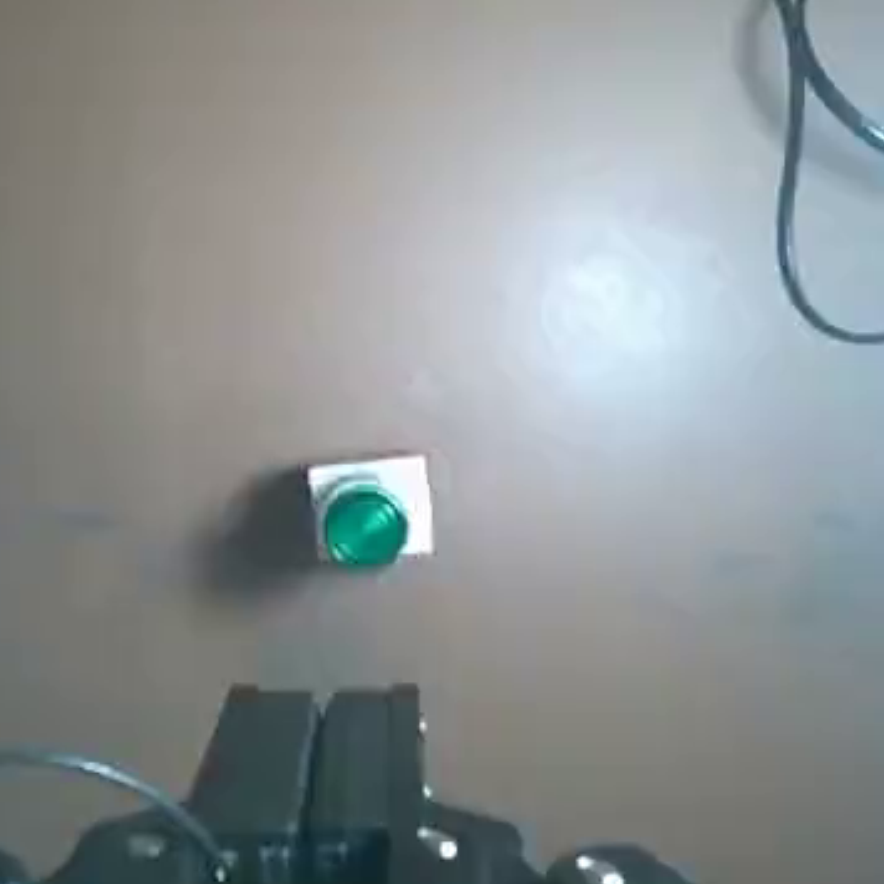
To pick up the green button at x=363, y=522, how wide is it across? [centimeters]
2.3 centimeters
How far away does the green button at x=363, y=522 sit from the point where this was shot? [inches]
10.5 inches
